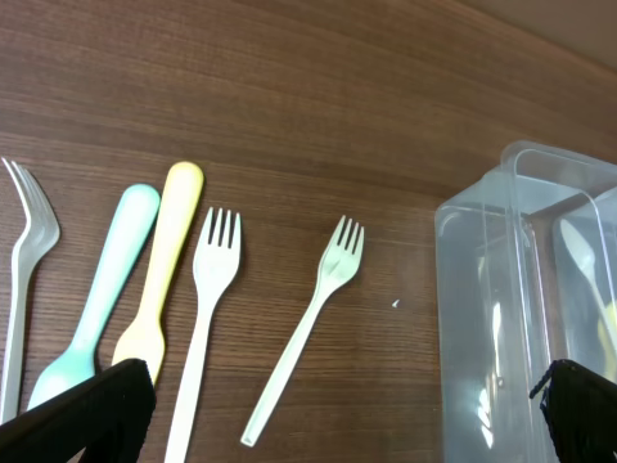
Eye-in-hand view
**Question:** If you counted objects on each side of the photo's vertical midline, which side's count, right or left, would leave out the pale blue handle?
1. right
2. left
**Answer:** 1. right

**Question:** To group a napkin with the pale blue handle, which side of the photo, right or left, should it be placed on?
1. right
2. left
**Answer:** 2. left

